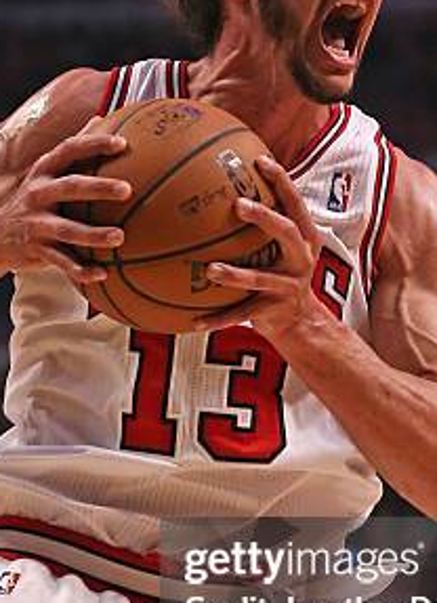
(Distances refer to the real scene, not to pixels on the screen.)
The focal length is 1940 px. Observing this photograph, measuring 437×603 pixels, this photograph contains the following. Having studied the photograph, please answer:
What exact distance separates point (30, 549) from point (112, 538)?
0.42 ft

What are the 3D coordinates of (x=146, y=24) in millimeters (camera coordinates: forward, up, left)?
(21205, 3009, 787)

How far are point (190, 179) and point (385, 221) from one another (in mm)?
621

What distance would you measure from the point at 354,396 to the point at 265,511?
1.24 ft

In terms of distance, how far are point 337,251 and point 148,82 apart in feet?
1.38

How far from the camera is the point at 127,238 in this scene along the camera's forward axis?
265 cm

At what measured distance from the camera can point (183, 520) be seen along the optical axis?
9.86 ft

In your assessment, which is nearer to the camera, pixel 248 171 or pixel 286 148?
pixel 248 171

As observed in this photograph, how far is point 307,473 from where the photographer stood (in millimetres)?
3041

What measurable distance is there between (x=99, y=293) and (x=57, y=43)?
1898 cm

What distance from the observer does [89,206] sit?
2674mm

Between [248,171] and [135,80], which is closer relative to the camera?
[248,171]

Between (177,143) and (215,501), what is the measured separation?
0.61 metres

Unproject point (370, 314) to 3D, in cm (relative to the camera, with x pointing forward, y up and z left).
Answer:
(316, -2, -25)

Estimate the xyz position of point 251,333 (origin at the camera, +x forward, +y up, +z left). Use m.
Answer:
(3.03, -0.05, -0.05)

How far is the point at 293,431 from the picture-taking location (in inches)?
120

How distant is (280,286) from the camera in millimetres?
2598

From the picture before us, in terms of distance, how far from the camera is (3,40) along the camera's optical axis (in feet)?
70.0

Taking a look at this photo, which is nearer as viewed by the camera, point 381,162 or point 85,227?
point 85,227

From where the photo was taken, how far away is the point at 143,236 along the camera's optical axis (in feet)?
8.67

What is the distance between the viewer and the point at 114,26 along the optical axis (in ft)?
70.2
